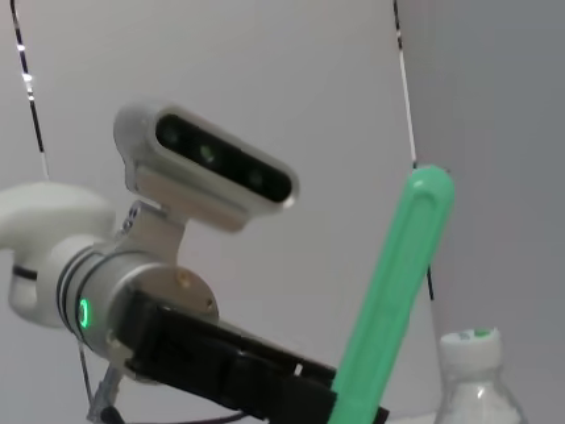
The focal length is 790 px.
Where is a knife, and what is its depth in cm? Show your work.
Location: (366, 397)
Opposite edges: (342, 363), (387, 379)
Apparent size = √((387 - 342)² + (379 - 363)²) = 48 px
True size ≈ 2.1 cm
Distance from the camera = focal length · true size / apparent size = 790 · 2.1 / 48 = 34.6 cm
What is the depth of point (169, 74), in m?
0.821
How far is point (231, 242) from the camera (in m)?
0.856
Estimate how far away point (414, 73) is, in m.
0.871
